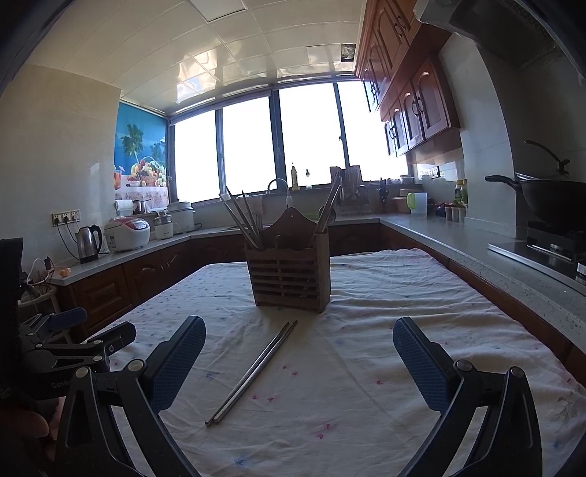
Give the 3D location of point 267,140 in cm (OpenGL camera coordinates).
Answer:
(-31.1, 116.2, -213.9)

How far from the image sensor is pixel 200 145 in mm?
2224

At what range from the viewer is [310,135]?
2.07m

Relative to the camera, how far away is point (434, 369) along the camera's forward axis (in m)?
0.06

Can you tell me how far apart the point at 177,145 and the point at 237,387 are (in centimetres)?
286.0

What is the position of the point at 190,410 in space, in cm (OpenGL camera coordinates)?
(-11.5, -16.9, -17.8)

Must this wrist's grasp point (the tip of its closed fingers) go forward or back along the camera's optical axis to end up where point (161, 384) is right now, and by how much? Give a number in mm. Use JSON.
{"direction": "back", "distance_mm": 70}

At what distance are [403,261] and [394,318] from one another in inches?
13.01

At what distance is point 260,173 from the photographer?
2.23 metres

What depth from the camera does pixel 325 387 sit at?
0.21m

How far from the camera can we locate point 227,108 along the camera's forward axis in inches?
83.03

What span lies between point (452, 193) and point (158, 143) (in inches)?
114.43

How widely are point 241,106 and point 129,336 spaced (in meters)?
2.62

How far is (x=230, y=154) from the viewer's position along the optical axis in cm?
222.7

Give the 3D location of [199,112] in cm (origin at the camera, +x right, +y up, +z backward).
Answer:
(-115.2, 163.8, -209.4)

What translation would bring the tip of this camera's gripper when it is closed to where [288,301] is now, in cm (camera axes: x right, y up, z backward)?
(-1.8, -5.5, -28.5)

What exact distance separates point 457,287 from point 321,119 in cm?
216.2

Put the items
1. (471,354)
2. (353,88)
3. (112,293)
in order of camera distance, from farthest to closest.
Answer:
(353,88), (112,293), (471,354)

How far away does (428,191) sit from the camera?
5.506 ft

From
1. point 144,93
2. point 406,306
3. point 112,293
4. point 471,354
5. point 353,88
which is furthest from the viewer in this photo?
point 353,88

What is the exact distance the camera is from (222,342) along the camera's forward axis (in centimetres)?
31.2

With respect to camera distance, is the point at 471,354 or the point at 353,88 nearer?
the point at 471,354

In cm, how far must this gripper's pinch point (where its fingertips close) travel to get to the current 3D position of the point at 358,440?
13.4

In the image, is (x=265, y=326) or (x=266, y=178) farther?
(x=266, y=178)

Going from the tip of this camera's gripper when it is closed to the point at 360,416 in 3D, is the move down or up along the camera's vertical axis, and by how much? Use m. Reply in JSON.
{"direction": "down", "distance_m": 0.117}

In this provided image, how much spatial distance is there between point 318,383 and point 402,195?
182.4 cm

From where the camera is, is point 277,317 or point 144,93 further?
point 144,93
